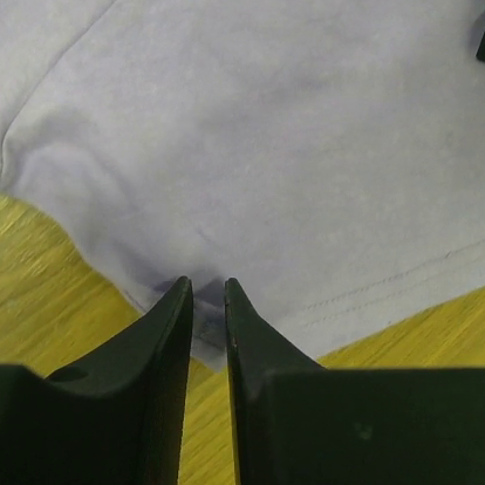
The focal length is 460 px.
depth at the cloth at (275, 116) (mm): 145
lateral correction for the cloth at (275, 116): right
